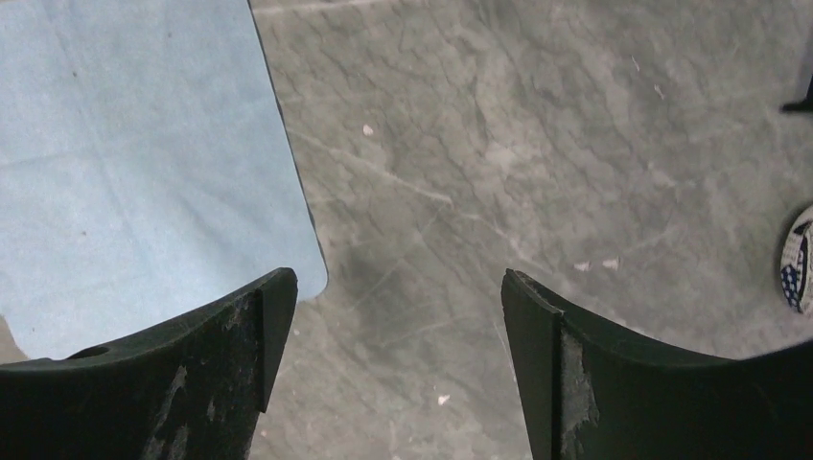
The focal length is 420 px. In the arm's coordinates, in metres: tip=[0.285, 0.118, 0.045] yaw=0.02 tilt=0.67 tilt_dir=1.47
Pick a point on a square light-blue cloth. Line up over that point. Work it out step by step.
Square light-blue cloth: pixel (153, 206)
Where the gripper would land: (393, 252)
Error right in the picture: about -0.100 m
Error up in the picture: about 0.022 m
Picture right, in the arm's axes = (cos(yaw), sin(yaw)) = (cos(0.02), sin(0.02)) = (1.000, 0.020)
Picture up, in the arm's axes = (-sin(yaw), cos(yaw)) = (-0.020, 1.000)
Move = error right * picture right + error up * picture up = -0.100 * (1.000, 0.020) + 0.022 * (-0.020, 1.000) = (-0.100, 0.020) m
Goal = tip + move = (0.285, 0.118) + (-0.100, 0.020) = (0.185, 0.138) m
Distance to move = sqrt((-0.100)^2 + 0.020^2) = 0.102 m
Already lined up (within 0.02 m)? 0.102 >= 0.02, so no
